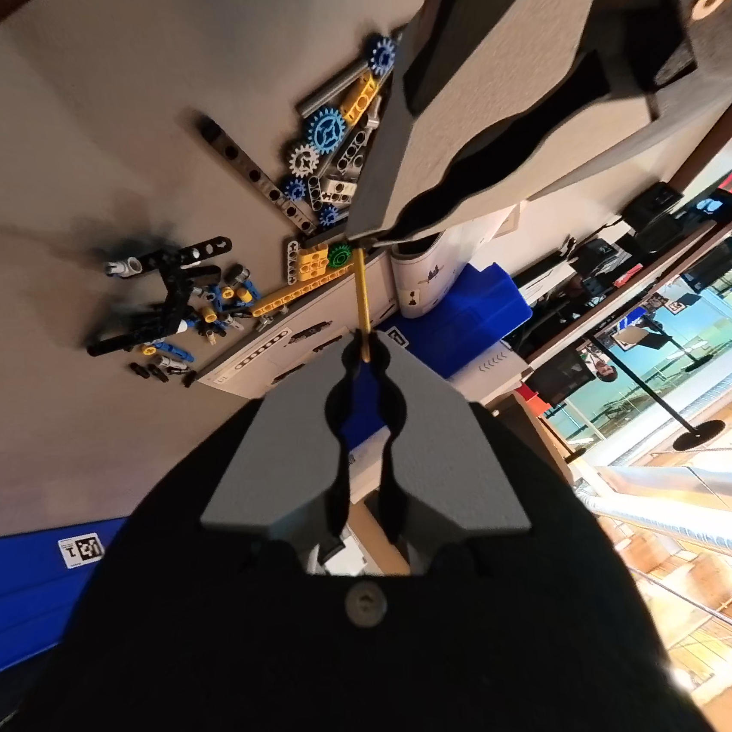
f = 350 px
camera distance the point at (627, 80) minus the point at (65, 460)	-17.6 centimeters.
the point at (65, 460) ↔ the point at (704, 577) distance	520.9 centimeters.
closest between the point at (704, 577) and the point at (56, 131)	The point at (56, 131).
